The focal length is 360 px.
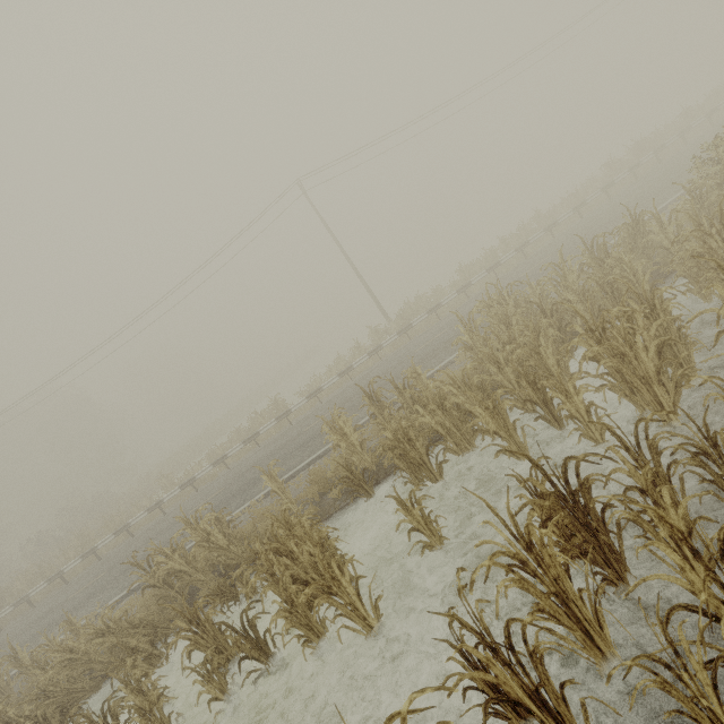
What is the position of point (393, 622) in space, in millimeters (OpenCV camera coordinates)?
(448, 3754, 5211)

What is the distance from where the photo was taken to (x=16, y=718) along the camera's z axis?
6902 mm

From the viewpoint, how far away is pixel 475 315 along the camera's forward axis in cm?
1500

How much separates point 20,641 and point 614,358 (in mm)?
21033

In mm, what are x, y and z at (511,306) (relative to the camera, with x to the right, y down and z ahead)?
(3892, -1454, 9398)

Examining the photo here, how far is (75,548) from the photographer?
21.6m

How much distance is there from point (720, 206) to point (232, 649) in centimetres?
967

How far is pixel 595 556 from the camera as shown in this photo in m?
3.48

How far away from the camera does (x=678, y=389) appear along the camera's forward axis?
475 cm

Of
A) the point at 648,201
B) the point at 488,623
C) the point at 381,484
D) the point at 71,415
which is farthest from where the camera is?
the point at 71,415

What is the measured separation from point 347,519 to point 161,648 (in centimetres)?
503

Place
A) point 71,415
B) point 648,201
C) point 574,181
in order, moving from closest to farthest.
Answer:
point 648,201
point 71,415
point 574,181

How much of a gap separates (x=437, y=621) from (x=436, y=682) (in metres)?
0.71

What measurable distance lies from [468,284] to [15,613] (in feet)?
100

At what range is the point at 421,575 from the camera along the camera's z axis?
562 centimetres

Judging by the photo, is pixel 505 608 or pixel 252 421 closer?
pixel 505 608

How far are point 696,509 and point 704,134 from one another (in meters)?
26.5

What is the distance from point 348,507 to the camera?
27.5ft

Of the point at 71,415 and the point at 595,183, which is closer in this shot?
the point at 595,183
